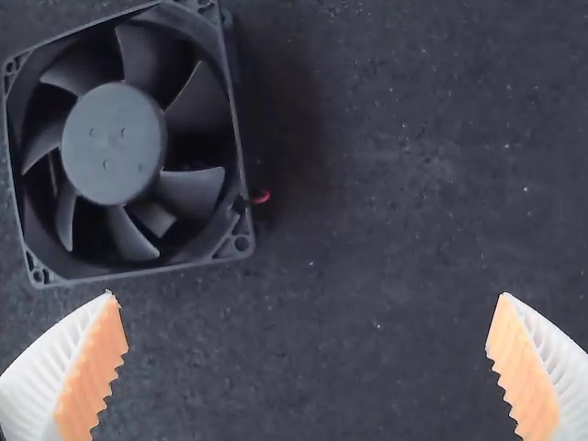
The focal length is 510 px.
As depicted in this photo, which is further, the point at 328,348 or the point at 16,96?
the point at 328,348

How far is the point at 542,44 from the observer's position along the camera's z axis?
177mm

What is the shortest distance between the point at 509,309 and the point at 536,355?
0.064 feet

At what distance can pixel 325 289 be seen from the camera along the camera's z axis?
199mm

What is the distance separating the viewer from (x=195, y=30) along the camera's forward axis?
6.10 inches

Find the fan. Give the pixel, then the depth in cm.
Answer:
[129, 147], 16.1 cm

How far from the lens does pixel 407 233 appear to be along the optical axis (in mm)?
193

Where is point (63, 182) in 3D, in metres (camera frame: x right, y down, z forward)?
(-0.088, -0.018, 0.169)

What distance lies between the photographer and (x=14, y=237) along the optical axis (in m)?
0.202

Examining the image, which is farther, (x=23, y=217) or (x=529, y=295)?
(x=529, y=295)

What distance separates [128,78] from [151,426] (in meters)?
0.157

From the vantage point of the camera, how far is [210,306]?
0.202 metres

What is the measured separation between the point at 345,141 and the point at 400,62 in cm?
3.8

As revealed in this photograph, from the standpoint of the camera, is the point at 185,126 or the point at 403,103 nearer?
the point at 185,126

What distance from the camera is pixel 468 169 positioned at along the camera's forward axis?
18.8cm

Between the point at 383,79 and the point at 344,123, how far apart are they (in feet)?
0.076

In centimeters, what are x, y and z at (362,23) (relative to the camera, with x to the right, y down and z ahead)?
(2.4, -8.1, 18.1)

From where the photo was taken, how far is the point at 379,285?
197mm
